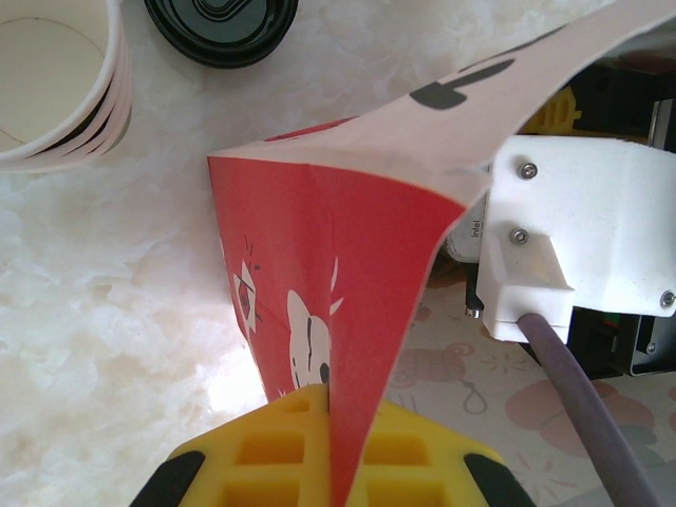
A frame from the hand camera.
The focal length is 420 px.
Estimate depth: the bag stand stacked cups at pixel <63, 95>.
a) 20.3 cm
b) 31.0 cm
a
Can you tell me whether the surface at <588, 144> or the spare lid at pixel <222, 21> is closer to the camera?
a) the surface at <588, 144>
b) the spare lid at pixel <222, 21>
a
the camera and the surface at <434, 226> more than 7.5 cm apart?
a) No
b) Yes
a
